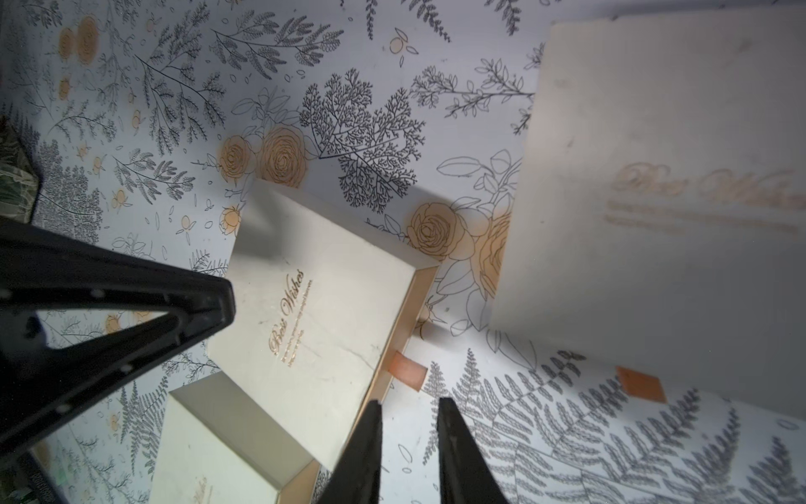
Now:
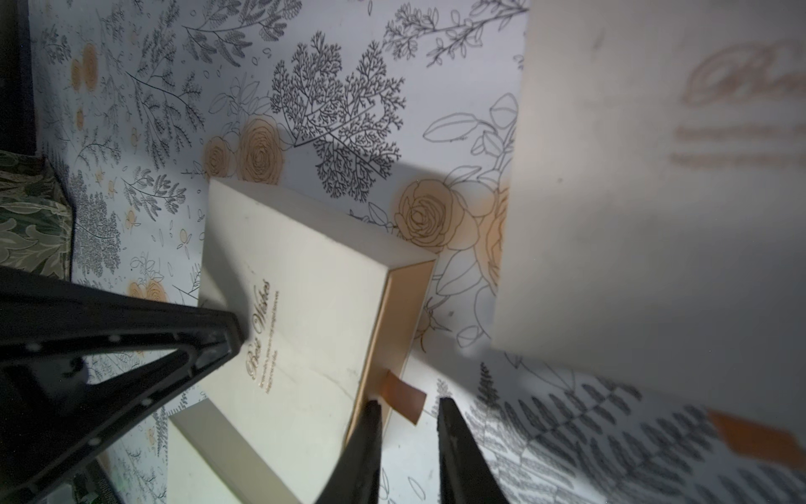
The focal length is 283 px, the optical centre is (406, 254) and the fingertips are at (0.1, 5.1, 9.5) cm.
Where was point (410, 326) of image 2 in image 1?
[415, 317]
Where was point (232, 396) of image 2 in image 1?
[250, 369]
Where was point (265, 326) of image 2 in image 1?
[293, 309]
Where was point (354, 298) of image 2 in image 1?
[384, 289]
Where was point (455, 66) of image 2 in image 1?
[467, 122]
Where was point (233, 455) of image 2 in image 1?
[244, 424]
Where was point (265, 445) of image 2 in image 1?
[285, 410]
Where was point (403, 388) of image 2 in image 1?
[408, 364]
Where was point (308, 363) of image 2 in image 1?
[334, 341]
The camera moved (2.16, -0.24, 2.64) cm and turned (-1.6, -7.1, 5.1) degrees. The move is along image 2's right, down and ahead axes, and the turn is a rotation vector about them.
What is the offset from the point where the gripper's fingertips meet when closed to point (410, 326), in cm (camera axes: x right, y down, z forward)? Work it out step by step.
In image 1: (415, 317)
Lens distortion: small
With the camera's turn undone = (415, 317) rotated by (1.6, 7.1, -5.1) degrees = (456, 307)
Disparity in x = 456 − 410 = 46 px
Pixels from centre = 456 − 406 = 50 px
Depth = (focal length × move right − pixels from centre × move ahead) ÷ disparity = (283 × 2.16 − 50 × 2.64) ÷ 46 = (611.28 − 132) ÷ 46 = 479.28 ÷ 46 = 10.4 cm
Right of the camera ≈ 0.2 cm
Down from the camera ≈ 2.5 cm
From the fingertips = (right, down, depth) − fingertips = (0.2, 2.5, 10.4) − (0.1, 5.1, 9.5) = (0.1, -2.6, 0.9) cm
If I closed now, would that point be between the fingertips? no
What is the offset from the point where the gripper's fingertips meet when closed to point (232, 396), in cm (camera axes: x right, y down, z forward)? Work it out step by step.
In image 1: (250, 369)
Lens distortion: small
With the camera's turn undone = (250, 369) rotated by (1.6, 7.1, -5.1) degrees = (304, 365)
Disparity in x = 304 − 232 = 72 px
Pixels from centre = 304 − 406 = -102 px
Depth = (focal length × move right − pixels from centre × move ahead) ÷ disparity = (283 × 2.16 − (-102) × 2.64) ÷ 72 = (611.28 − (-269.28)) ÷ 72 = 880.56 ÷ 72 = 12.2 cm
Right of the camera ≈ -7.5 cm
Down from the camera ≈ 5.7 cm
From the fingertips = (right, down, depth) − fingertips = (-7.5, 5.7, 12.2) − (0.1, 5.1, 9.5) = (-7.6, 0.6, 2.7) cm
If I closed now, would that point be between the fingertips? no
